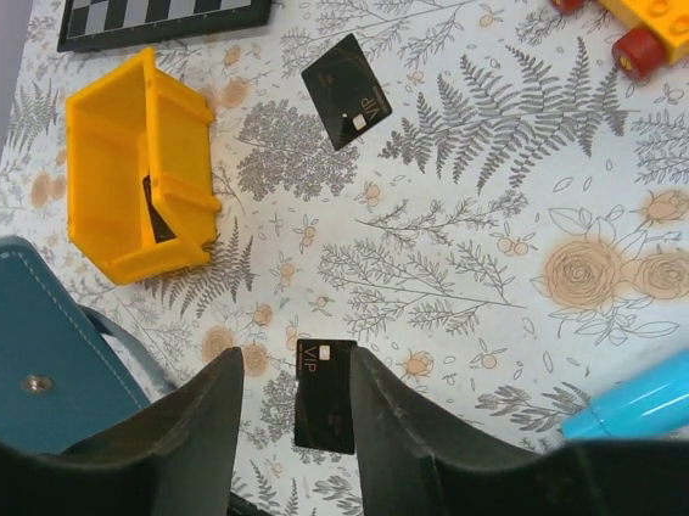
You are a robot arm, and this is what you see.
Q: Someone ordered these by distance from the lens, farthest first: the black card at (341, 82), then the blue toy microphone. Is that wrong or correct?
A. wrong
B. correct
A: B
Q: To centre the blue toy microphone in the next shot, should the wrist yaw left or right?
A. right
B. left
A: A
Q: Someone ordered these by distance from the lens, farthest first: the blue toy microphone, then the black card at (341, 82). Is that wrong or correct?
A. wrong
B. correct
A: A
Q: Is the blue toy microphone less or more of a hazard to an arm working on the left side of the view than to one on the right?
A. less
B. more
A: A
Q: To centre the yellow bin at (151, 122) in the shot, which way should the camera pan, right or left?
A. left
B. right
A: A
